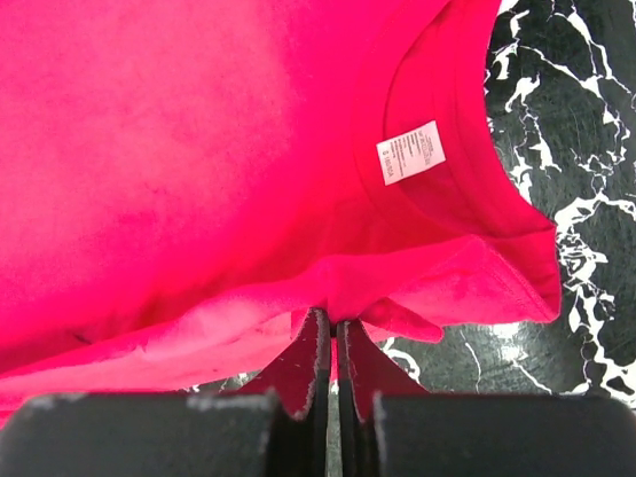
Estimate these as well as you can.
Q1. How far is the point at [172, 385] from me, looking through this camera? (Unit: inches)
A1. about 14.2 in

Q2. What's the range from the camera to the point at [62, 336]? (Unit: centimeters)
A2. about 39.1 cm

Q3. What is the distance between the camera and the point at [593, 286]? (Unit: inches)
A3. about 10.3 in

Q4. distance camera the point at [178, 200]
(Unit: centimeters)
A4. about 32.2 cm

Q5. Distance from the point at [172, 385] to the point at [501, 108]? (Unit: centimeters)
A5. about 31.2 cm

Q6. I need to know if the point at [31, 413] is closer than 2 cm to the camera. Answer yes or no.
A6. no

